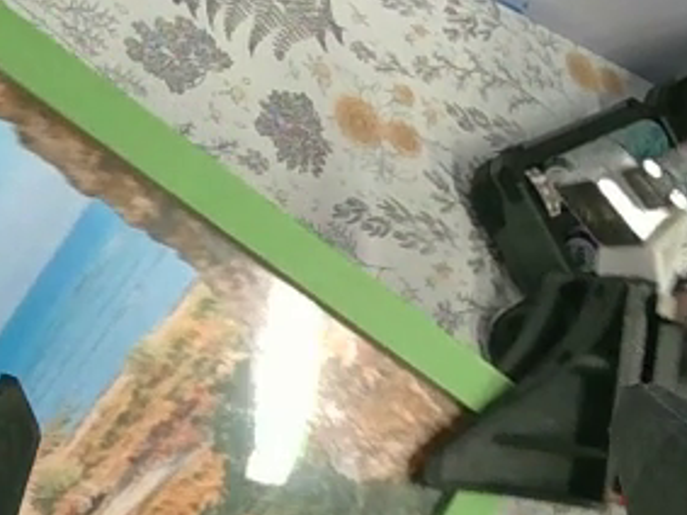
Please report the distance between the lens and the surface at (132, 309).
a. 65.6 cm b. 41.9 cm
-> b
Of the surface at (491, 66) and the surface at (234, 18), which one is farther from the camera?
a. the surface at (491, 66) b. the surface at (234, 18)
-> a
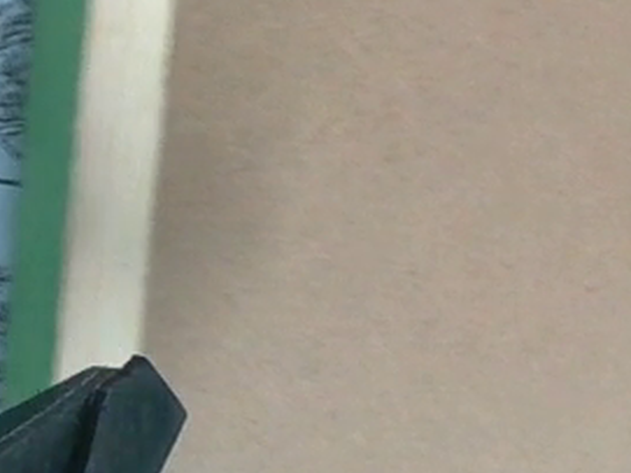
Please report the distance between the lens and the surface at (357, 366).
a. 10.9 cm b. 23.2 cm c. 33.8 cm d. 15.9 cm
-> b
Of the surface at (552, 266) and the surface at (217, 343), which one is farther from the camera?
a. the surface at (552, 266) b. the surface at (217, 343)
-> a
